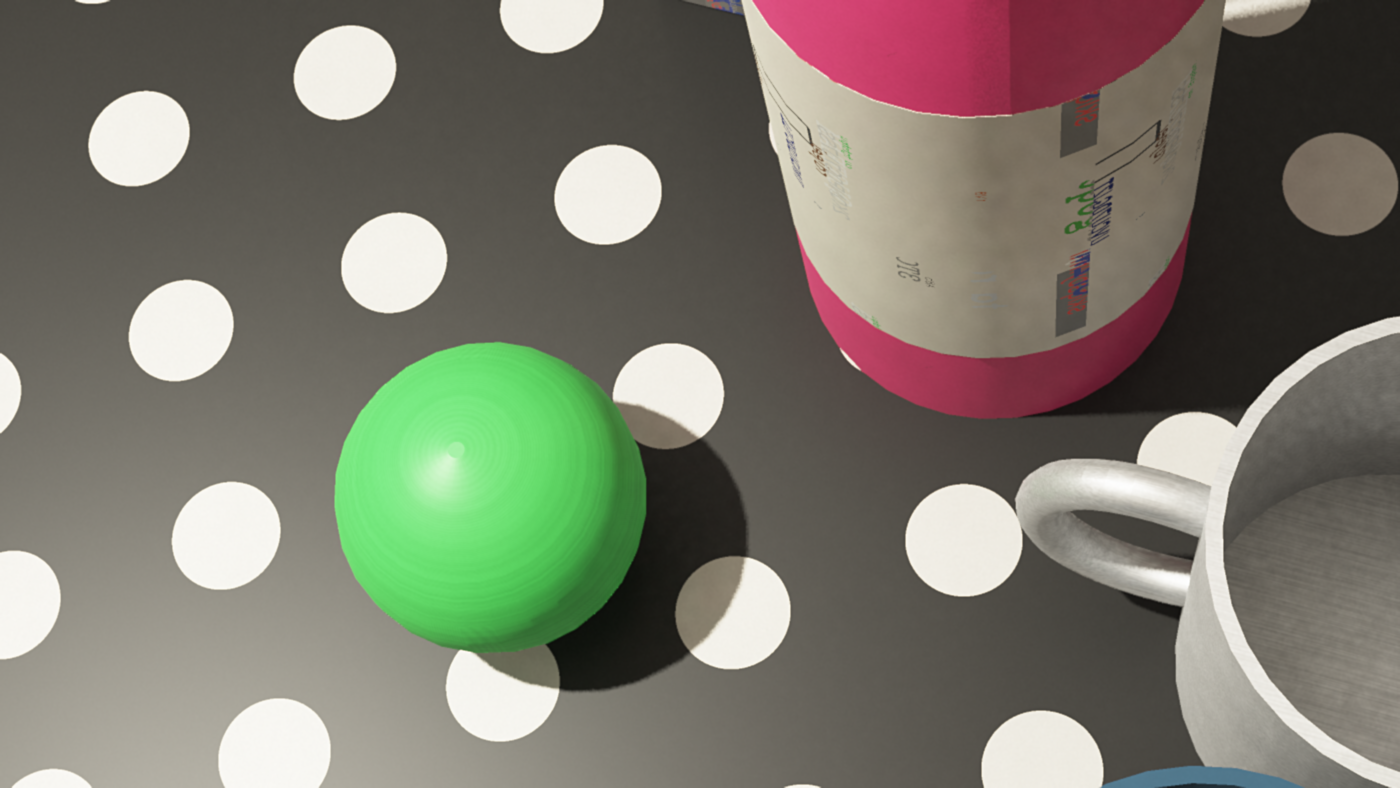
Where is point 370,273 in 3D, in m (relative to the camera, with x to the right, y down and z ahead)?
(-0.079, -0.029, 0.568)

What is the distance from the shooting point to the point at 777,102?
0.436m

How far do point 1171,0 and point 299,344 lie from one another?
25.9cm

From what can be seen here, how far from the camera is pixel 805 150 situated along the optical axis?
0.440 meters

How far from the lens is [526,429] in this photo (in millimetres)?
481

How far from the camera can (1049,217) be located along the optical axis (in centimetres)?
43.1

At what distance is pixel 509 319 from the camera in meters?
0.559

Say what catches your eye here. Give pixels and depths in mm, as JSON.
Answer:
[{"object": "mug", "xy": [1278, 565], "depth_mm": 511}]

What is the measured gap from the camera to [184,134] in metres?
0.587

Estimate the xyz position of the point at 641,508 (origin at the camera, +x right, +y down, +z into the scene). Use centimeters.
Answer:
(-1.2, 2.4, 50.2)

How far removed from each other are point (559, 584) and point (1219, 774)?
0.144m

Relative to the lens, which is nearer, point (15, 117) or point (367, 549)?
point (367, 549)

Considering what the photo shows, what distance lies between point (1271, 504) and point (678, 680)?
0.135 metres

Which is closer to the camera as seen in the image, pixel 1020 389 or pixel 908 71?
pixel 908 71

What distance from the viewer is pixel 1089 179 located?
0.421 m

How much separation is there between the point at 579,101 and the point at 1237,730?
8.95 inches

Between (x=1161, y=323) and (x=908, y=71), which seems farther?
(x=1161, y=323)

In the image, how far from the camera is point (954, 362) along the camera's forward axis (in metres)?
0.504
